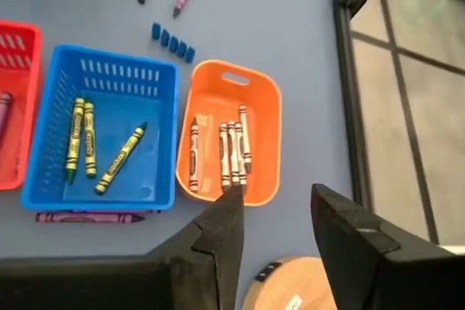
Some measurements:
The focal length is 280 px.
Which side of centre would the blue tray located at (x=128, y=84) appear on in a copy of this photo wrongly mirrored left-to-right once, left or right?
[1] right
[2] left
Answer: [1]
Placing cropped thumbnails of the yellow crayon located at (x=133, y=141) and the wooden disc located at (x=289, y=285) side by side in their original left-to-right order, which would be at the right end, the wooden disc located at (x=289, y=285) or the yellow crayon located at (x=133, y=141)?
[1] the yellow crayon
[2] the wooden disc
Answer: [2]
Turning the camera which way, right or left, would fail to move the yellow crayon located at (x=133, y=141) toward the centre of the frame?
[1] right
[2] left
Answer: [1]
